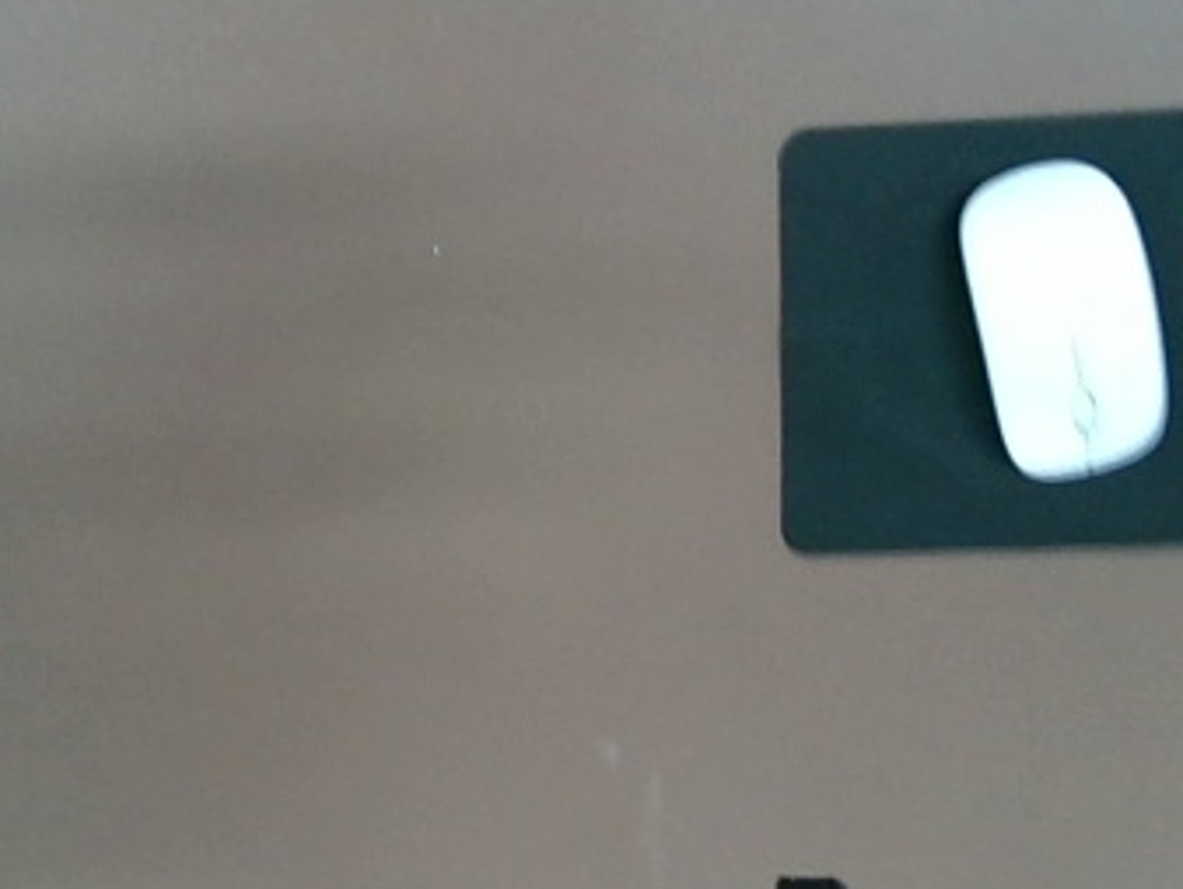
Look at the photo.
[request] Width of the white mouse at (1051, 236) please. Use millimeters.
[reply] 57 millimeters
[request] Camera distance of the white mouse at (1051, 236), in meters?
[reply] 0.457 meters
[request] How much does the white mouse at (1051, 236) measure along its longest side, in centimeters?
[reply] 11.3 centimeters
